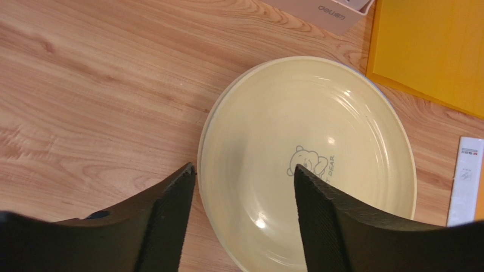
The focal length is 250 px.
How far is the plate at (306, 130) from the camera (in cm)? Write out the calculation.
Physical size: about 20.0 cm
Edge pixels: (203, 207), (395, 112)
Apparent size = sqrt((395 - 203)^2 + (207 - 112)^2) = 214 px
Distance from the camera = focal length * physical size / apparent size = 250 * 20.0 / 214 = 23.4 cm
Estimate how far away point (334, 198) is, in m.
0.093
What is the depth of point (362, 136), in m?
0.248
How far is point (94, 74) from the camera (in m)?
0.223
